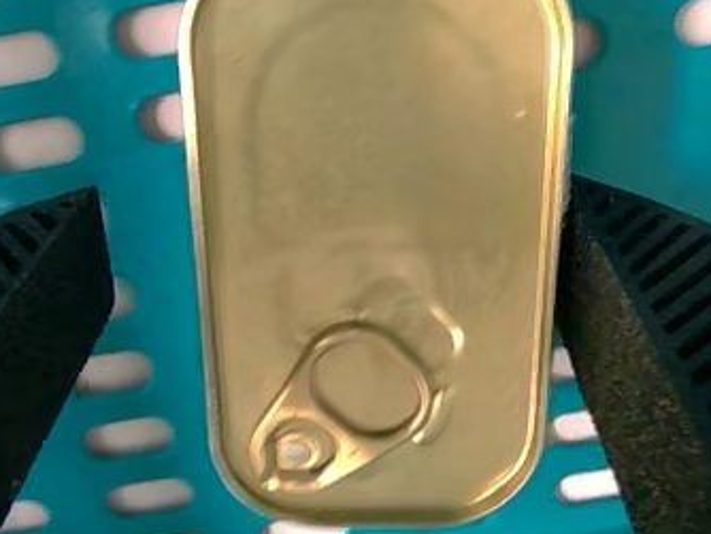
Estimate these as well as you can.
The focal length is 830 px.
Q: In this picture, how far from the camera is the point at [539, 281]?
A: Approx. 13.0 centimeters
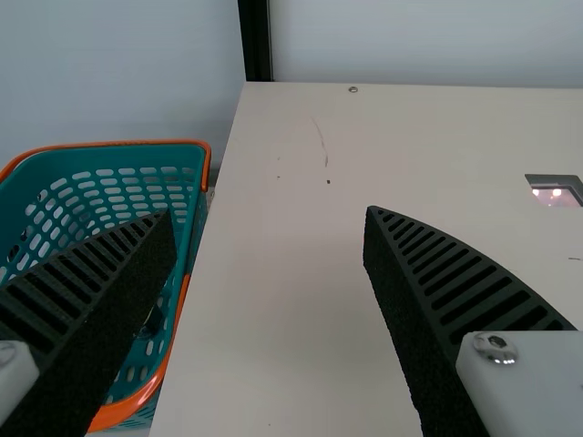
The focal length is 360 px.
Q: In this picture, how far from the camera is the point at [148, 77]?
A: Approx. 61.7 centimeters
